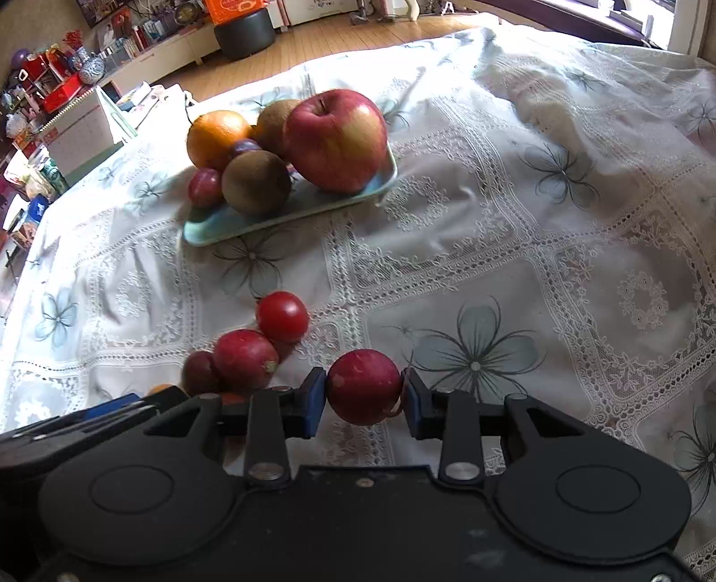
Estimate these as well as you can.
the spot at pixel (375, 13) observed depth (m): 1.74
depth excess of the spot at pixel (138, 56) over the spot at pixel (339, 73) (m): 1.29
more distant of the spot at pixel (354, 432) / the spot at pixel (204, 79): spot at pixel (204, 79)
depth reading for the spot at pixel (355, 249) (m): 0.24
the spot at pixel (201, 76) camera range (m): 1.71
distance the spot at pixel (138, 56) to the spot at pixel (354, 432) (m): 3.06
